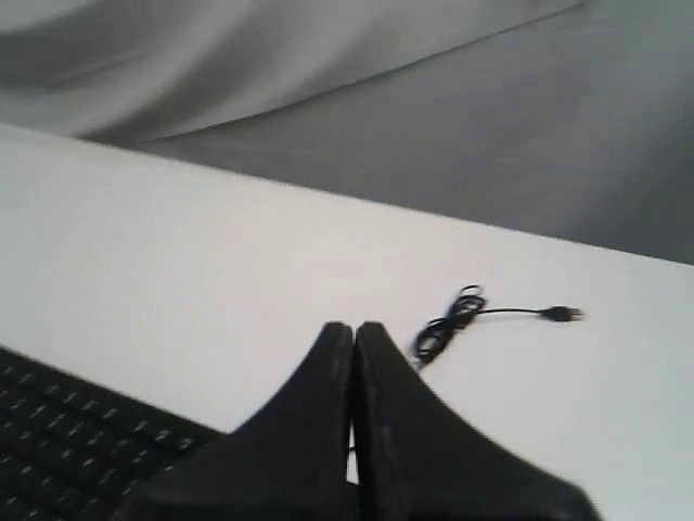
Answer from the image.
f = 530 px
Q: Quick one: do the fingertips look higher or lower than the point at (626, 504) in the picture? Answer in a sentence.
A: In the picture, the fingertips appear higher than the point at (626, 504).
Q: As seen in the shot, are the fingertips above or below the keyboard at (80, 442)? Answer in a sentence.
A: In the shot, the fingertips are above the keyboard at (80, 442).
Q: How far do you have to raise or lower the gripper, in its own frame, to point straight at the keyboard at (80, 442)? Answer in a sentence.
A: Shift 18.3 cm down to line up.
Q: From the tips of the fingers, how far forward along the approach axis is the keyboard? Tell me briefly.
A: 19.6 cm.
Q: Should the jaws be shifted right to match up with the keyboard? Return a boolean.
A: False
